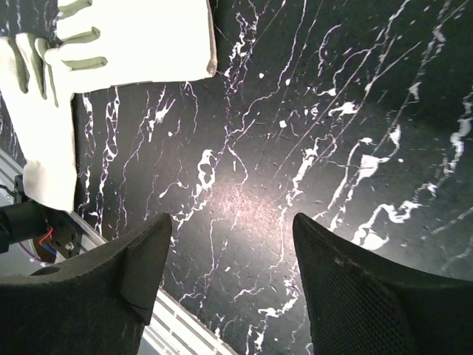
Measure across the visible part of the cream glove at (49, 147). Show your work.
Physical span ≈ 26.9 cm
Edges: (21, 33), (65, 210)
Apparent span = √((65 − 21)² + (210 − 33)²) = 182 px
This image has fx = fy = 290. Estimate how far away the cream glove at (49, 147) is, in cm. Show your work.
Depth = focal length × physical span / apparent span = 290 × 26.9 / 182 = 42.9 cm
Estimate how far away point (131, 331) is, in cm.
9.2
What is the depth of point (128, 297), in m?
0.089
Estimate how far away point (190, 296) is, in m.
0.354
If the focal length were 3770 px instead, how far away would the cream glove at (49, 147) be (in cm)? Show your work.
Depth = focal length × physical span / apparent span = 3770 × 26.9 / 182 = 557.2 cm
